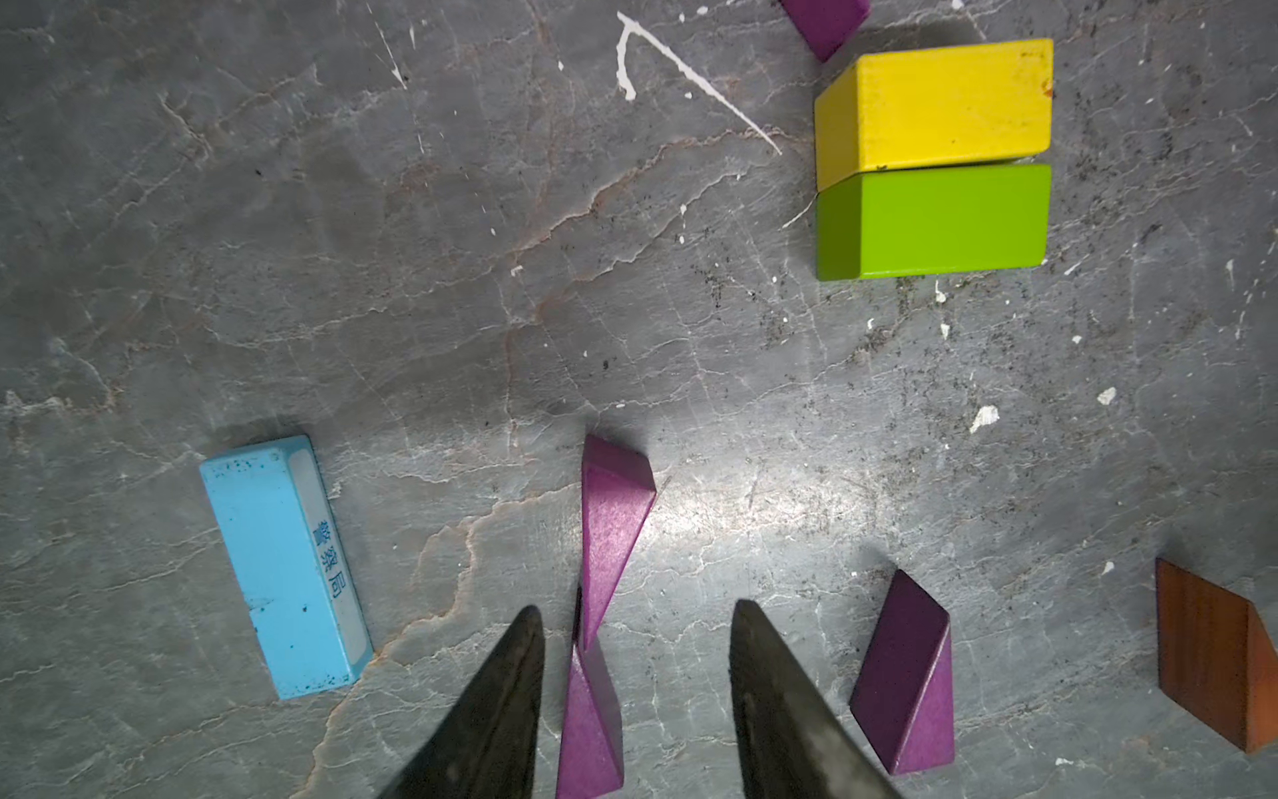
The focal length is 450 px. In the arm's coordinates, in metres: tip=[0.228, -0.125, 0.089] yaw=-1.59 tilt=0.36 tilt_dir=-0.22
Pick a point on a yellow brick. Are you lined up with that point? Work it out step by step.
Yellow brick: at (952, 104)
Going straight down, the gripper lands at: (626, 539)
Gap right in the image ≈ 0.096 m
Gap up in the image ≈ 0.121 m
Image right, in the arm's axes = (cos(yaw), sin(yaw)) = (cos(-1.59), sin(-1.59)) = (-0.019, -1.000)
Image up, in the arm's axes = (-sin(yaw), cos(yaw)) = (1.000, -0.019)
Move = gap right × image right + gap up × image up = 0.096 × (-0.019, -1.000) + 0.121 × (1.000, -0.019) = (0.119, -0.098) m
Goal = tip + move = (0.228, -0.125) + (0.119, -0.098) = (0.347, -0.223) m
Distance to move = √(0.119² + (-0.098)²) = 0.154 m
Lined up (within 0.02 m)? 0.154 ≥ 0.02, so no
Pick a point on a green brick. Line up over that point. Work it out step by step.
Green brick: at (952, 218)
Going straight down, the gripper lands at: (626, 539)
Gap right in the image ≈ 0.099 m
Gap up in the image ≈ 0.091 m
Image right, in the arm's axes = (cos(yaw), sin(yaw)) = (cos(-1.59), sin(-1.59)) = (-0.019, -1.000)
Image up, in the arm's axes = (-sin(yaw), cos(yaw)) = (1.000, -0.019)
Move = gap right × image right + gap up × image up = 0.099 × (-0.019, -1.000) + 0.091 × (1.000, -0.019) = (0.089, -0.101) m
Goal = tip + move = (0.228, -0.125) + (0.089, -0.101) = (0.317, -0.226) m
Distance to move = √(0.089² + (-0.101)²) = 0.135 m
Lined up already (within 0.02 m)? 0.135 ≥ 0.02, so no
